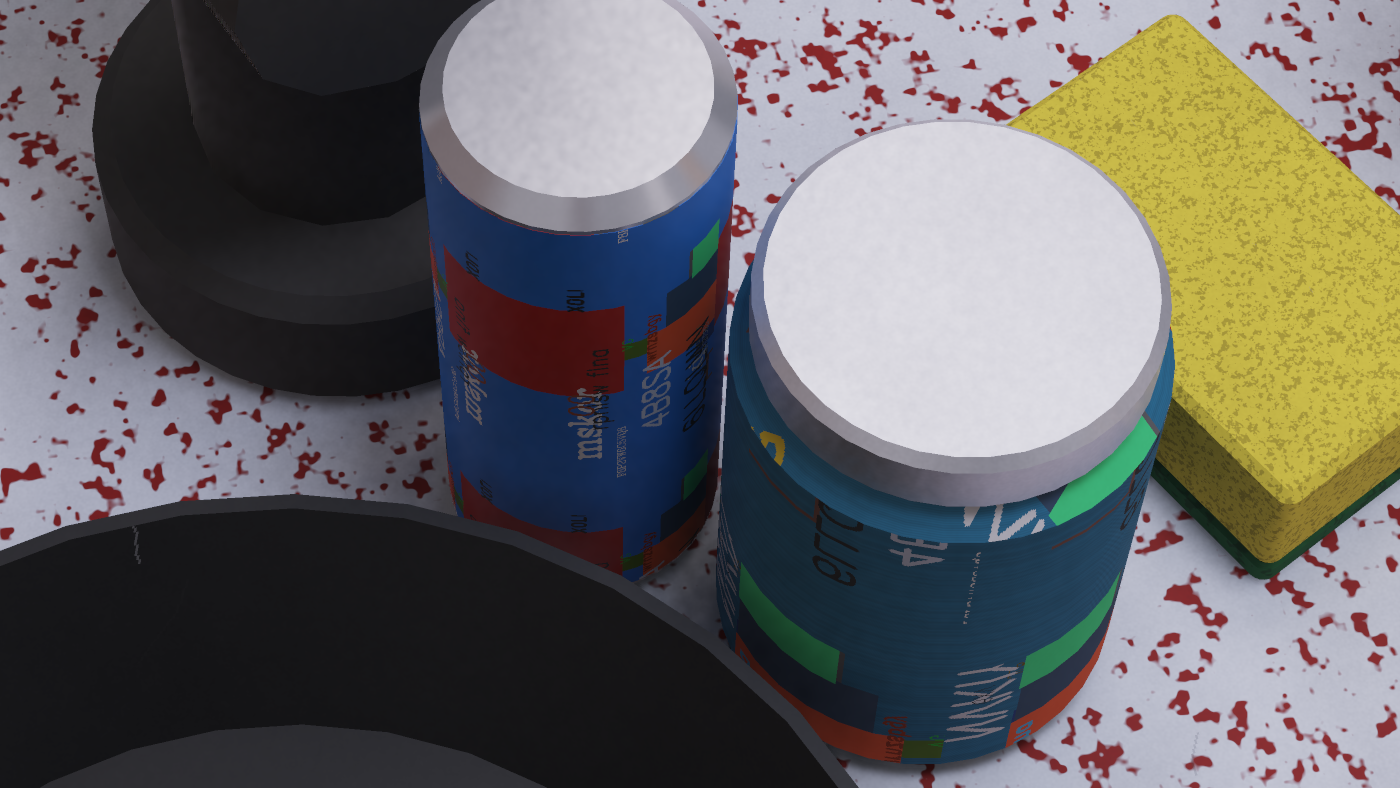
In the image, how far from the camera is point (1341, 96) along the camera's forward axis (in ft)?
2.414

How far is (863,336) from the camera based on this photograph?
1.864 feet

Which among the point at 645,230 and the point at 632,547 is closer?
the point at 645,230

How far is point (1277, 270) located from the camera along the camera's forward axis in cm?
67.2

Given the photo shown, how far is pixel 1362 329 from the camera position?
66.6 centimetres

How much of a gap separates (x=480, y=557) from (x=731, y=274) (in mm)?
109

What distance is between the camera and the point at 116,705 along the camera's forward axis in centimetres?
64.1

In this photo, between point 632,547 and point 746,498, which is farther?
point 632,547

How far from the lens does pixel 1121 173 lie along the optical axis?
68.3 centimetres

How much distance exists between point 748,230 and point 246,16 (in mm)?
168

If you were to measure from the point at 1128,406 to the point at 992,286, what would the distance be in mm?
31

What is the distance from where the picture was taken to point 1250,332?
0.665m

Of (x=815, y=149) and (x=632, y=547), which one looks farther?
(x=815, y=149)

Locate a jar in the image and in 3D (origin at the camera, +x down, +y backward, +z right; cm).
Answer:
[939,436], at (0.7, -55.9, 3.9)

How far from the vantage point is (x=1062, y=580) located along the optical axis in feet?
1.952

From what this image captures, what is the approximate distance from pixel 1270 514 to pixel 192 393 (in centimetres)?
21.5

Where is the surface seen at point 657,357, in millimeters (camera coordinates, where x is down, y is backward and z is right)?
(-6, -598, -7)

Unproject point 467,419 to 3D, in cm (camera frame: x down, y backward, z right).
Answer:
(0.5, -62.8, -4.3)
